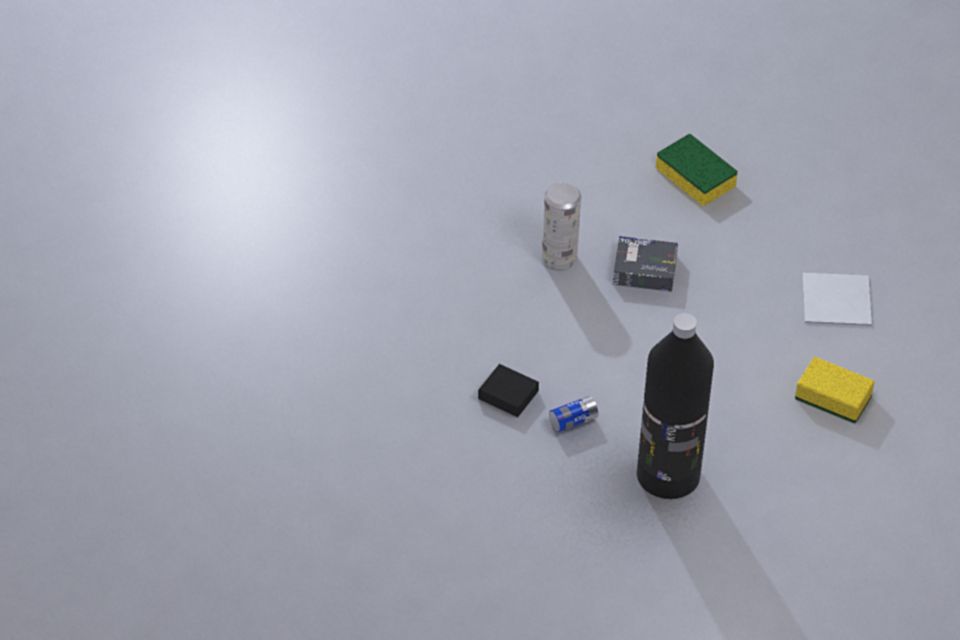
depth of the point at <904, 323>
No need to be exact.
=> Around 14 feet.
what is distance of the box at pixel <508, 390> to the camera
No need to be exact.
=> Around 14 feet.
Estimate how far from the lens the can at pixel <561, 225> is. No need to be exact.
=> Around 14 feet.
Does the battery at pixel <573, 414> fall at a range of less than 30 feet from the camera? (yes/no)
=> Yes.
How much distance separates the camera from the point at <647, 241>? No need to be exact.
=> Around 15 feet.
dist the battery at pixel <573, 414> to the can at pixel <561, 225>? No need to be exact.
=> Around 1 foot.
